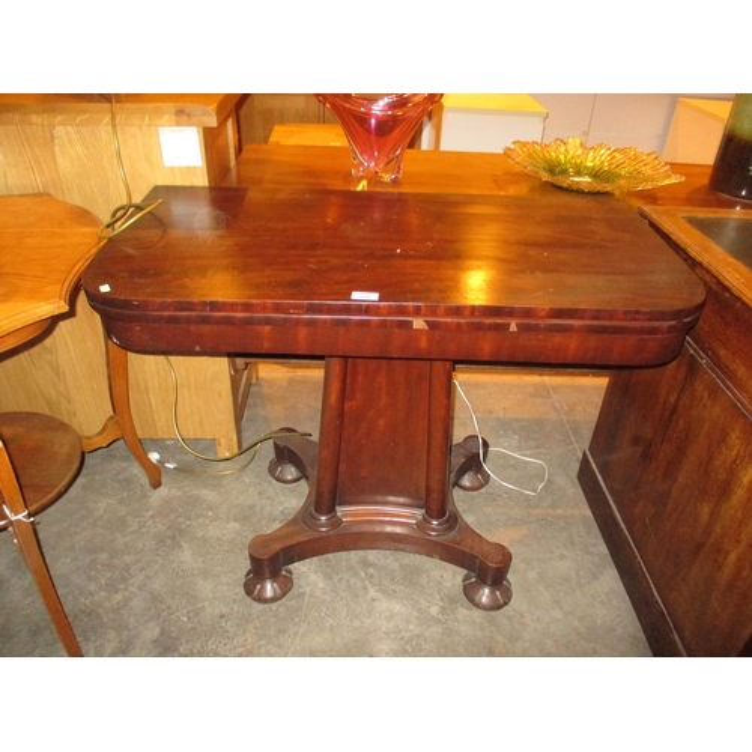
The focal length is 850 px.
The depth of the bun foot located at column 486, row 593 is 1.5 metres.
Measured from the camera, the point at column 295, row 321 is 1.2 metres away.
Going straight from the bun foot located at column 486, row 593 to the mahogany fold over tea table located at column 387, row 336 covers 0.6 metres.
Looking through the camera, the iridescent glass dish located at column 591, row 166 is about 1.6 metres away.
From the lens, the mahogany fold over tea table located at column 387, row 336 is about 1.2 metres away.
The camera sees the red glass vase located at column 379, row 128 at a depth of 1.6 metres.
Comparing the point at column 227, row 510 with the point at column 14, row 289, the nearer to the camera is the point at column 14, row 289.
